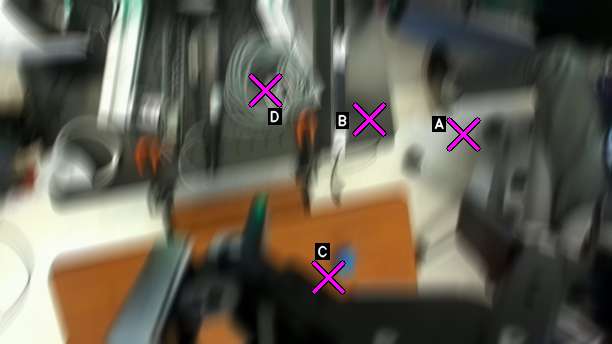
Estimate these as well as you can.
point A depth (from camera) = 1443 mm.
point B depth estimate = 620 mm.
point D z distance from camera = 578 mm.
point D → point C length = 341 mm.
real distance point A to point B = 982 mm.
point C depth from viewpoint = 619 mm.
